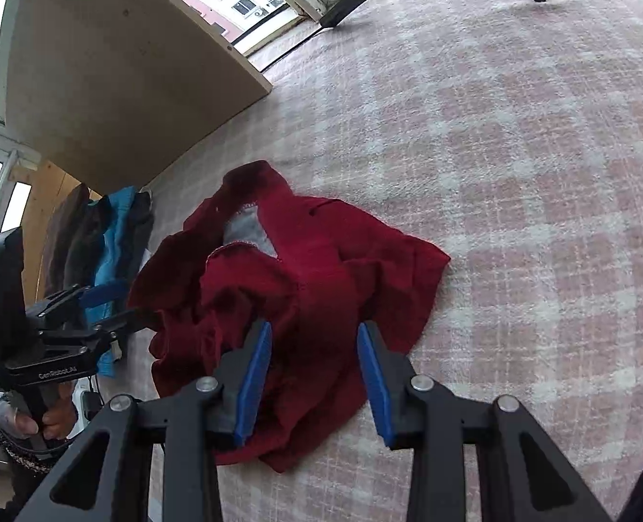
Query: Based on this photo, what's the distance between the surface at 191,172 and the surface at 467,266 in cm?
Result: The distance is about 36.9cm.
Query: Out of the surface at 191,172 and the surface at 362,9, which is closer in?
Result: the surface at 362,9
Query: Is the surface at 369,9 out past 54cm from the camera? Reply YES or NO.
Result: NO
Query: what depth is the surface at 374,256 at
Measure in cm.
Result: 16.9cm.
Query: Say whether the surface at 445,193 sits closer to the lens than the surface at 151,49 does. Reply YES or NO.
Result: YES
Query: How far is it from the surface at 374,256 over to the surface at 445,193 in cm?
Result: 5.6cm or so.
